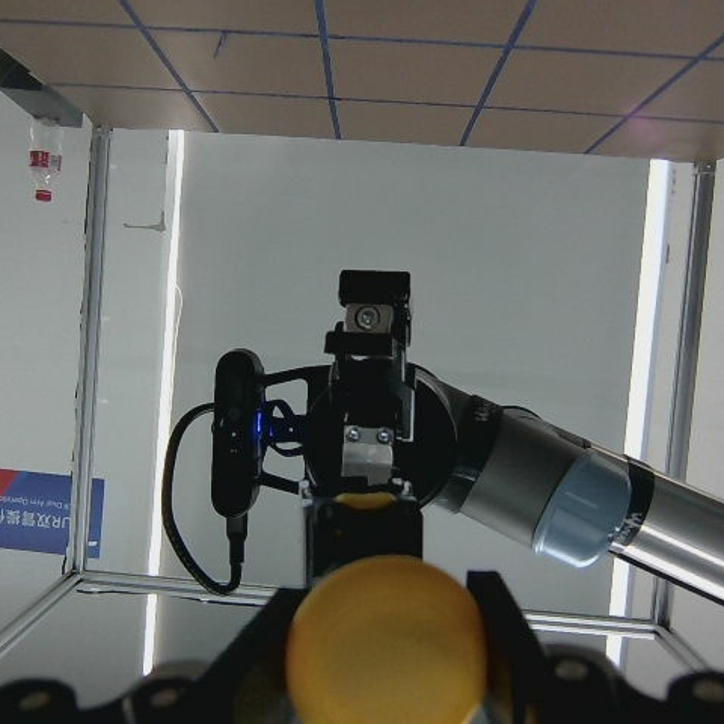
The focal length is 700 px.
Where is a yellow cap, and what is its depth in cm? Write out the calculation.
Position in the image: (385, 641)
Endpoints: (288, 639), (484, 639)
Span in the image = 484 - 288 = 196 px
True span ≈ 3.6 cm
Distance = focal length × true span / span in the image = 700 × 3.6 / 196 = 12.9 cm
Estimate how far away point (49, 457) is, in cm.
242.8
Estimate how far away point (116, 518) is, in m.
2.426
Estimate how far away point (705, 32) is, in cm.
81.6
